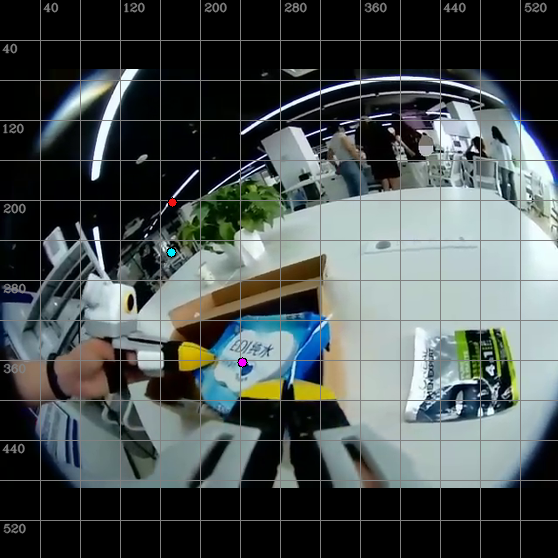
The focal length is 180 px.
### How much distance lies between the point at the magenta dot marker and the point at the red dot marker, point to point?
About 689.2 cm

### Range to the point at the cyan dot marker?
About 454.4 cm

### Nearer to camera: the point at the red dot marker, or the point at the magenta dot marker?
The point at the magenta dot marker

